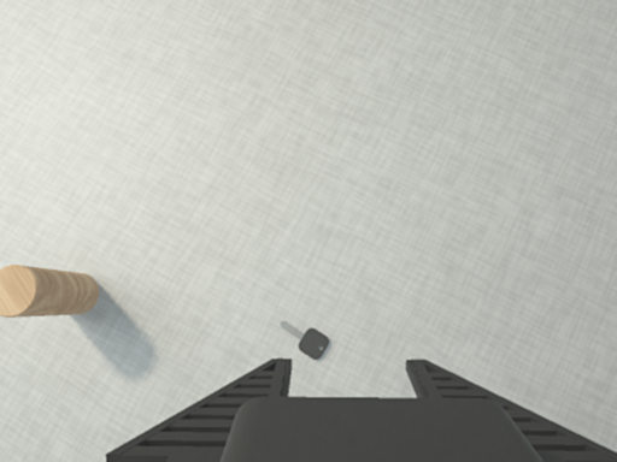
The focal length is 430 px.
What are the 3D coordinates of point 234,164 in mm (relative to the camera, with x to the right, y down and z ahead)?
(-71, -64, 413)

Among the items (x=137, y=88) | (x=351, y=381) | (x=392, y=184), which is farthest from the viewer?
(x=137, y=88)

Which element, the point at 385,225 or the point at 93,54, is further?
the point at 93,54

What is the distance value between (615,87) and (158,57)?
44.4 cm

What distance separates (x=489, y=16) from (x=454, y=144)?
0.140 m

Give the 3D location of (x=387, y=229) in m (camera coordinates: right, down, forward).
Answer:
(0.072, -0.002, 0.396)

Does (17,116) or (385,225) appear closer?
(385,225)

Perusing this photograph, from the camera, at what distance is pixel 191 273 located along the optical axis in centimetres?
39.7

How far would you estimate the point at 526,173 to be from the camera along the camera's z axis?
0.400 metres

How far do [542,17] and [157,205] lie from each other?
418 mm

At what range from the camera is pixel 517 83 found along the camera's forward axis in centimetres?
41.5

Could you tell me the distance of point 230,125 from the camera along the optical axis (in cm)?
41.9

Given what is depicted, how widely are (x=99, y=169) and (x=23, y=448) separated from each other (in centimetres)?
25.7

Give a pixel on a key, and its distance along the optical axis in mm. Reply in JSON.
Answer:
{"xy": [309, 341], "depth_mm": 379}

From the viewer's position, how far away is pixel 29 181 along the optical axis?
16.45 inches

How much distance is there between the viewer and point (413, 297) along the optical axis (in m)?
0.385

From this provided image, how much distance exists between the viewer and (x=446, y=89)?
1.368 ft

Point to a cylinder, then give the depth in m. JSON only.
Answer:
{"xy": [45, 291], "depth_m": 0.320}

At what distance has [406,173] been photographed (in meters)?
0.404
